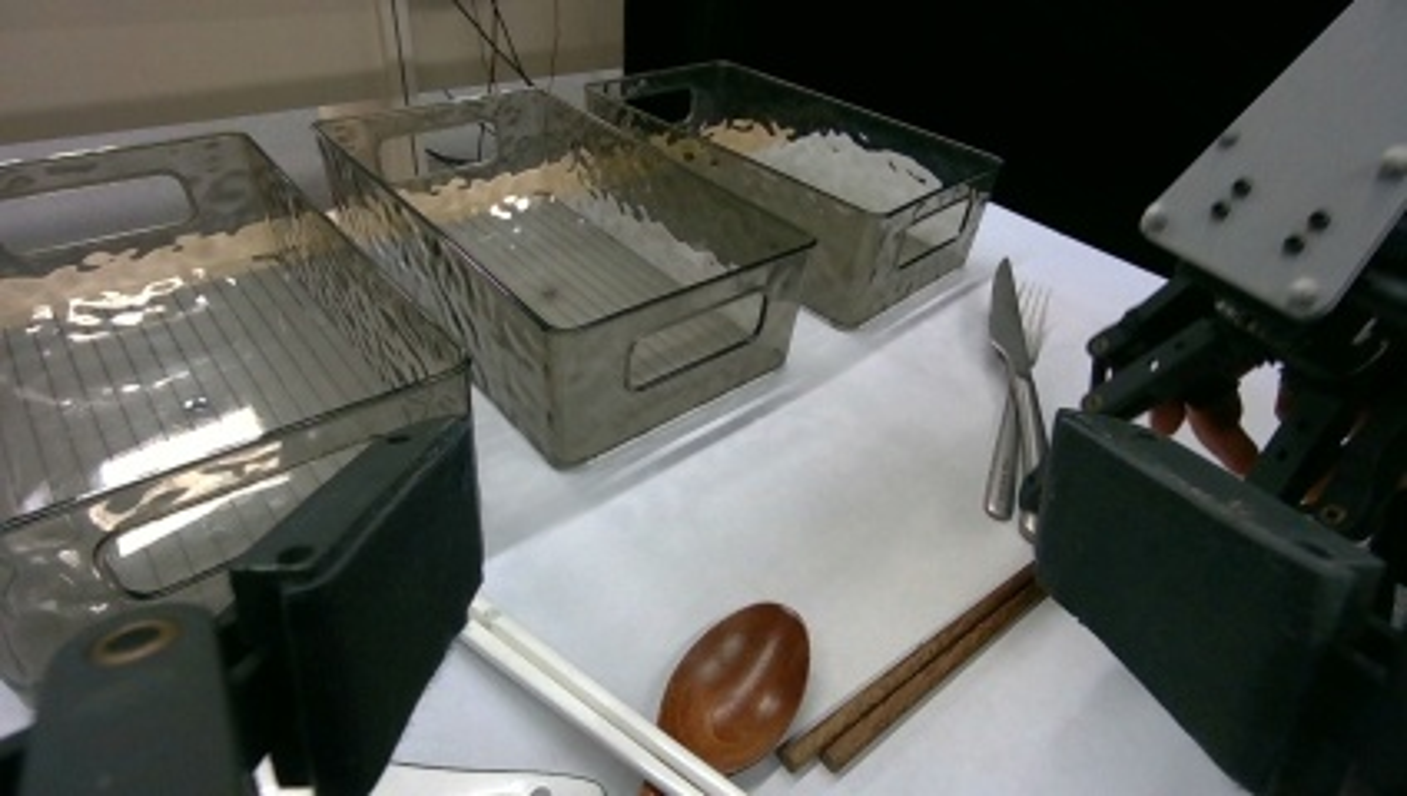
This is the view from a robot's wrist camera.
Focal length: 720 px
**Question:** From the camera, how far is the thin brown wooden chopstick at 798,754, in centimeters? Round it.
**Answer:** 23 centimeters.

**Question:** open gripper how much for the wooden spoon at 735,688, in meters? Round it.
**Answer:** 0.04 meters.

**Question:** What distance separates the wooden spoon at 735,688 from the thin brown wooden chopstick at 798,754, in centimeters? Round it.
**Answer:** 3 centimeters.

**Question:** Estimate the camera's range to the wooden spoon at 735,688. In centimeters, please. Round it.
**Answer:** 23 centimeters.

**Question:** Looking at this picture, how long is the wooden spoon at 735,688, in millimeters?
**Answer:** 57 millimeters.

